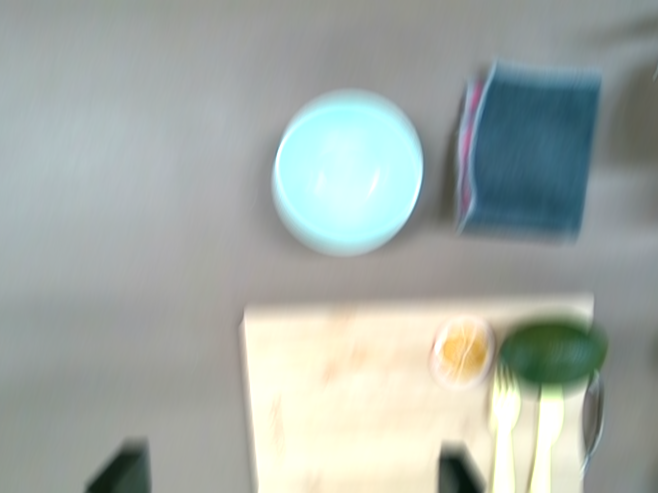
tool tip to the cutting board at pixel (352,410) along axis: 0.308 m.
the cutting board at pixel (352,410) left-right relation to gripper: Right.
